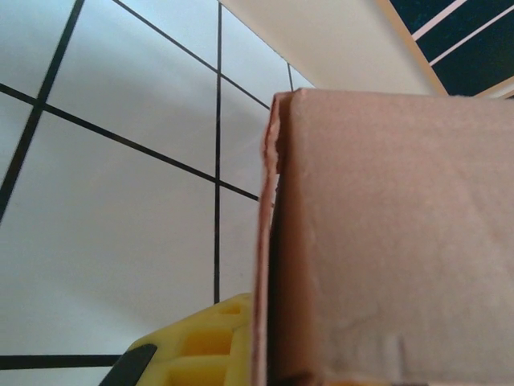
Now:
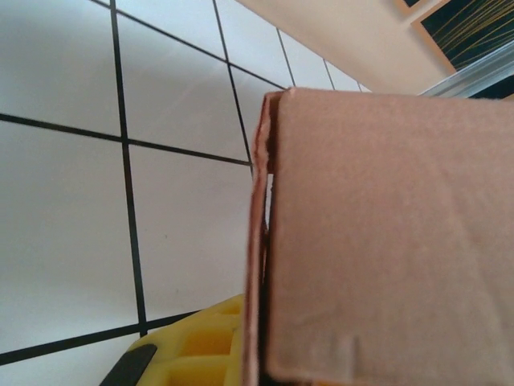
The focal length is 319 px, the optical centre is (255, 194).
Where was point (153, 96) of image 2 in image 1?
[241, 147]
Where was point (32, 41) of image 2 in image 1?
[162, 90]
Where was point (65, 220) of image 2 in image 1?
[167, 242]
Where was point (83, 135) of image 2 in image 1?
[188, 171]
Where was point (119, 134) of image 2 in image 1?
[214, 175]
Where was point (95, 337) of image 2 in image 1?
hidden
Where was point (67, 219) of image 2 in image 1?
[169, 241]
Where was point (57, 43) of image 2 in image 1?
[178, 94]
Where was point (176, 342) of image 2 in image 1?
on the gripper
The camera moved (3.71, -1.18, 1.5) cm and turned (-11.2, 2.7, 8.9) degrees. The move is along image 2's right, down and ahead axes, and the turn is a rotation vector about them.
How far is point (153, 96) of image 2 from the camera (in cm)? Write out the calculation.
Same point in image 1: (241, 147)
Lens distortion: small
Corrected for the turn = (241, 147) rotated by (11.2, -2.7, -8.9) degrees = (212, 85)
Disparity in x = 212 − 153 = 59 px
Pixels from centre = 212 − 255 = -43 px
Depth = (focal length × move right − pixels from centre × move ahead) ÷ disparity = (319 × 3.71 − (-43) × 1.5) ÷ 59 = (1183.49 − (-64.5)) ÷ 59 = 1247.99 ÷ 59 = 21.2 cm
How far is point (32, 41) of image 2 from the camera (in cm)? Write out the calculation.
Same point in image 1: (162, 90)
Lens distortion: small
Corrected for the turn = (162, 90) rotated by (11.2, -2.7, -8.9) degrees = (115, 32)
Disparity in x = 115 − 32 = 83 px
Pixels from centre = 115 − 255 = -140 px
Depth = (focal length × move right − pixels from centre × move ahead) ÷ disparity = (319 × 3.71 − (-140) × 1.5) ÷ 83 = (1183.49 − (-210)) ÷ 83 = 1393.49 ÷ 83 = 16.8 cm
